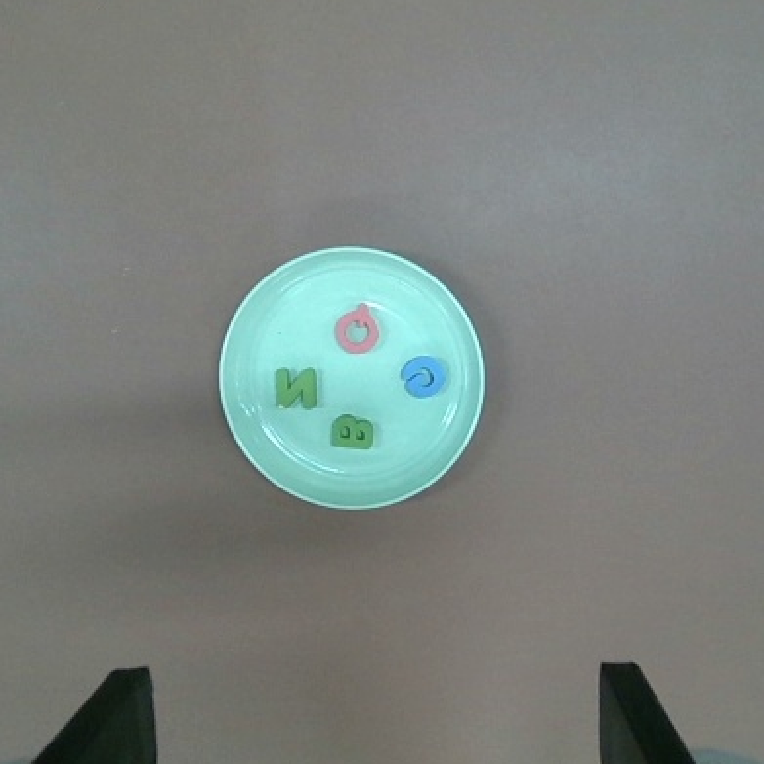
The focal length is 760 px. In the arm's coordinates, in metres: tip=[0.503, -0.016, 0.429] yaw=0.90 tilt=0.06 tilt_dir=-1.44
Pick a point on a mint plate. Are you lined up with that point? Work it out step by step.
Mint plate: pixel (258, 444)
Going straight down, the gripper lands at: (428, 395)
Gap right in the image ≈ -0.130 m
Gap up in the image ≈ -0.036 m
Image right, in the arm's axes = (cos(yaw), sin(yaw)) = (cos(0.90), sin(0.90)) = (0.622, 0.783)
Image up, in the arm's axes = (-sin(yaw), cos(yaw)) = (-0.783, 0.622)
Move = gap right × image right + gap up × image up = -0.130 × (0.622, 0.783) + (-0.036) × (-0.783, 0.622) = (-0.053, -0.124) m
Target = tip + move = (0.503, -0.016) + (-0.053, -0.124) = (0.450, -0.140) m
Distance to move = √((-0.053)² + (-0.124)²) = 0.135 m
Lined up (within 0.02 m)? 0.135 ≥ 0.02, so no
